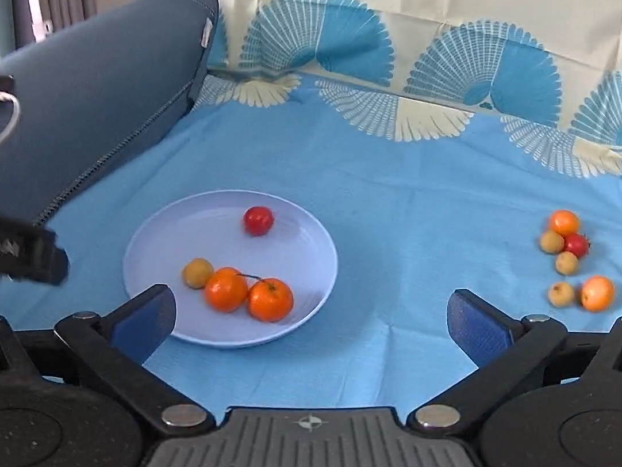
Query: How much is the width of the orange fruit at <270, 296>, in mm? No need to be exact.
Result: 36 millimeters.
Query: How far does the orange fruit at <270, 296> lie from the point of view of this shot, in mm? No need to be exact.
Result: 342 millimeters.
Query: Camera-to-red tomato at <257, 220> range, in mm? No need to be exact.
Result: 423 millimeters.
